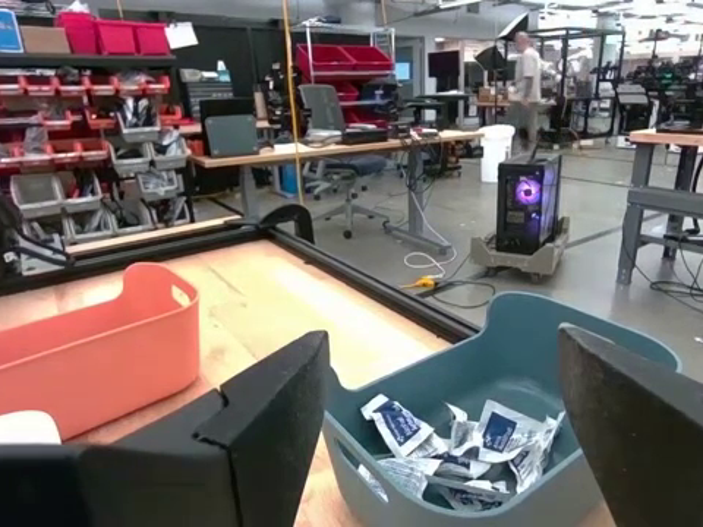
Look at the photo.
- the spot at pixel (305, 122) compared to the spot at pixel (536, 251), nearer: The spot at pixel (536, 251)
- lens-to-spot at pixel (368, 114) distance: 5.27 m
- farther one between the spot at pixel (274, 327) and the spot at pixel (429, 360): The spot at pixel (274, 327)
